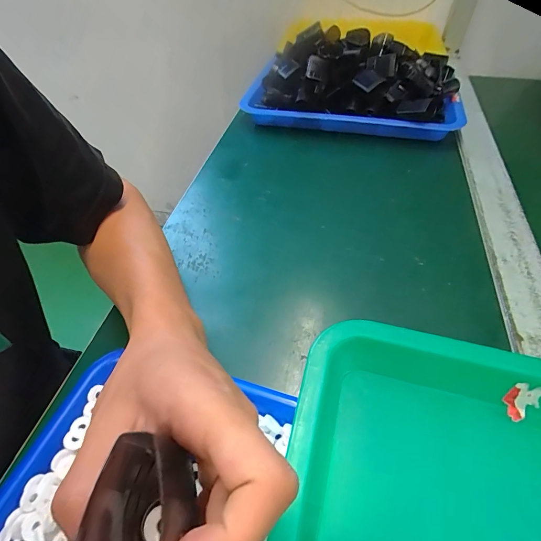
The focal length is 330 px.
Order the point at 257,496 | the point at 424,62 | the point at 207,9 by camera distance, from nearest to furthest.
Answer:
the point at 257,496
the point at 424,62
the point at 207,9

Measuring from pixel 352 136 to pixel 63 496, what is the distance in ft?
1.728

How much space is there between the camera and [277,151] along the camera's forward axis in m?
0.490

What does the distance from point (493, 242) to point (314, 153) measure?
0.822 feet

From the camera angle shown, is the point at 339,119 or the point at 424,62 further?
the point at 424,62

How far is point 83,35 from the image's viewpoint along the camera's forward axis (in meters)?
1.144

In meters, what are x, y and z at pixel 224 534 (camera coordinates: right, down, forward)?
(-0.014, 0.080, 0.101)

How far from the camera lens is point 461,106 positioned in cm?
50.2

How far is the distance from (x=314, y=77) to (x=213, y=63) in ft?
1.954

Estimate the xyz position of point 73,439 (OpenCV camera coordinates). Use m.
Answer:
(-0.128, 0.110, 0.218)

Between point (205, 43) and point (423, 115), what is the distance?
29.75 inches

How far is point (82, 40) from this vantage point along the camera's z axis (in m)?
1.151

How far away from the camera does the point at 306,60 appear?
51.1 centimetres

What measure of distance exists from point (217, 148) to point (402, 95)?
0.294 metres

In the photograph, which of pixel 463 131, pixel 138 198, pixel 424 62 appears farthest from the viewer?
pixel 424 62

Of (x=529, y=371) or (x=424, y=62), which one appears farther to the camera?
(x=424, y=62)

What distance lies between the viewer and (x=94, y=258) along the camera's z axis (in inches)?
11.06

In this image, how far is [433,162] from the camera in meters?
0.446

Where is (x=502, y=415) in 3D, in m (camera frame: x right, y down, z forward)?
(0.145, 0.091, 0.209)

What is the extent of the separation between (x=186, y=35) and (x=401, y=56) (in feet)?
2.505

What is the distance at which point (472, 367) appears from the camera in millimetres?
208

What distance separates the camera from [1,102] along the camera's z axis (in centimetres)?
20.4
